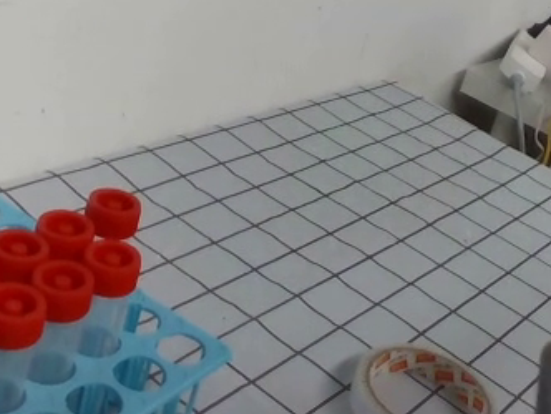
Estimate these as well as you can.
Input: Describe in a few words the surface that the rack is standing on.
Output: White surface with dark grid lines
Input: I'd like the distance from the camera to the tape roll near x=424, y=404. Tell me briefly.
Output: Somewhere near 594 mm.
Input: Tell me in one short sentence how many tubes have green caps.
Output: None of the tubes have green caps; the caps are red.
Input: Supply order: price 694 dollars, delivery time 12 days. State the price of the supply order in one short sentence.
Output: The price of the supply order is 694 dollars.
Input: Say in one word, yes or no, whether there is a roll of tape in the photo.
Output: Yes
